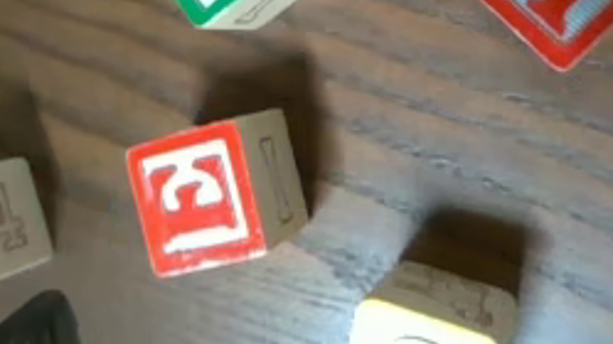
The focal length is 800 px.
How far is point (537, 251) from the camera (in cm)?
18.3
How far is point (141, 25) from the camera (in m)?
0.21
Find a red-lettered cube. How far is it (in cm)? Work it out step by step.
Location: (215, 180)
Edges: (138, 214), (298, 174)
Apparent size = √((298 - 138)² + (214 - 174)²) = 165 px
Actual size ≈ 3.9 cm
Depth = focal length · actual size / apparent size = 800 · 3.9 / 165 = 18.9 cm
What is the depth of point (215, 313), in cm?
21.0
